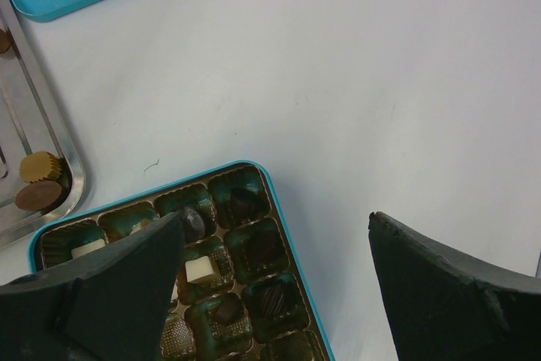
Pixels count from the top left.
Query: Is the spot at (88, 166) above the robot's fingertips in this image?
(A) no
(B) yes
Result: (B)
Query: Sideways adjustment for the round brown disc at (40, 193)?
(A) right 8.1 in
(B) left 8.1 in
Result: (B)
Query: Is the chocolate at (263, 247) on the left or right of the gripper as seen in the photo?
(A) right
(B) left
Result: (B)
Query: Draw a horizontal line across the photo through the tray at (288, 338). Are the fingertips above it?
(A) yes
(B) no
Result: (A)
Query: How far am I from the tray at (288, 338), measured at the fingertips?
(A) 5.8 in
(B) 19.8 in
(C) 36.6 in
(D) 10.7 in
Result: (A)
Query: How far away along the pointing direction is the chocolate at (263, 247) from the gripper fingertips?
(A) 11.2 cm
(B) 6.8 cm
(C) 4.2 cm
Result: (C)
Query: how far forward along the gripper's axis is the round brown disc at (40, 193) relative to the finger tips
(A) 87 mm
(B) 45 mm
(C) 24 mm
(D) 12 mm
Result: (A)
